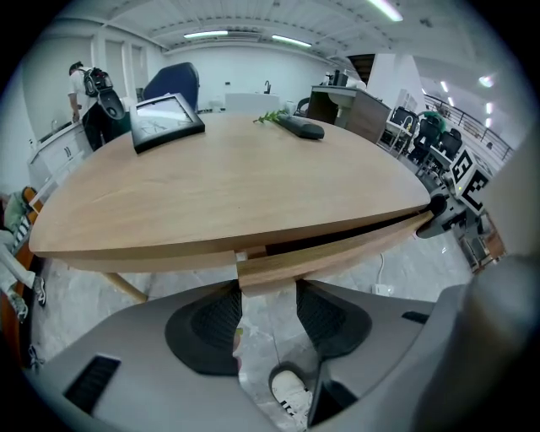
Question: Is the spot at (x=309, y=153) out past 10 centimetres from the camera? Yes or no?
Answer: yes

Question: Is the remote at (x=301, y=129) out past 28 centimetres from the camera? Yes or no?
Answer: no

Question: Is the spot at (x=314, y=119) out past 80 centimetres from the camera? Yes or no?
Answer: yes

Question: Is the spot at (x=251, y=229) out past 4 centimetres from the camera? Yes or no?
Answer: yes

